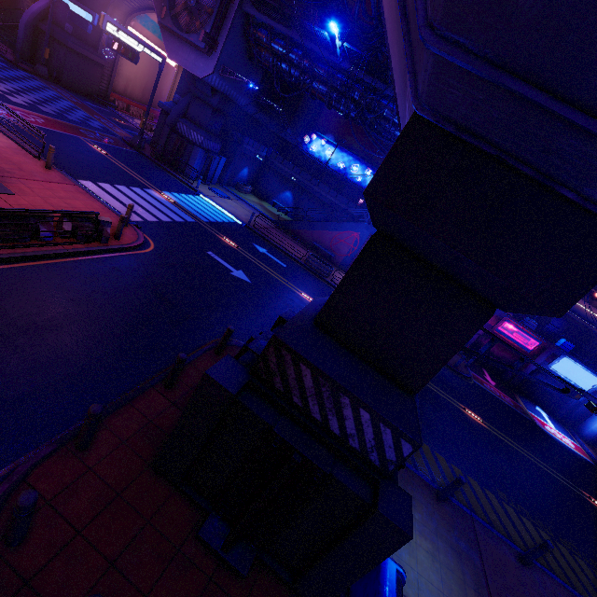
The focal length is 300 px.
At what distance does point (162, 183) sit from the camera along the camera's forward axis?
2178 cm

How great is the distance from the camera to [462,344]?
4602mm

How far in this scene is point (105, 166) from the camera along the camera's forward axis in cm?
1855

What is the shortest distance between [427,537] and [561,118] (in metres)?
9.74

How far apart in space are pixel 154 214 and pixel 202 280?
6199 millimetres

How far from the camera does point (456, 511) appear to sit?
936cm

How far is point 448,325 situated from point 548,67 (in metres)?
3.42

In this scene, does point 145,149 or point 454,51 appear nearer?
point 454,51

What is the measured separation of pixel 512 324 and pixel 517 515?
17.5 meters

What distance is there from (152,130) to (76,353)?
37494 mm

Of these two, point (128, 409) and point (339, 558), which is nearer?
point (339, 558)

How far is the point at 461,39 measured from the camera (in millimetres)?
2041

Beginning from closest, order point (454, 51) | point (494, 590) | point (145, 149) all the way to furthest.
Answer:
1. point (454, 51)
2. point (494, 590)
3. point (145, 149)

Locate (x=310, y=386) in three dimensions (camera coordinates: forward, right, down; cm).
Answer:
(507, 20, 150)

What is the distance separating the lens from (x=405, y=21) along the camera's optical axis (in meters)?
3.34

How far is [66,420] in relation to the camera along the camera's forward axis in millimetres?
5953

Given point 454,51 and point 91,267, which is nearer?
point 454,51

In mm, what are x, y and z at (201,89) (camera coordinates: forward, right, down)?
(24000, -7762, -16837)

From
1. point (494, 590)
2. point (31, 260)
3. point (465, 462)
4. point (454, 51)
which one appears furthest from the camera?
point (465, 462)

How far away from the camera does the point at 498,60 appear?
79.2 inches

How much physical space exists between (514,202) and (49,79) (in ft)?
141

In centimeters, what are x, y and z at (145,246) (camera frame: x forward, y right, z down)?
(1312, -670, -228)

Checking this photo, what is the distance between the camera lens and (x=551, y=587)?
29.0 feet
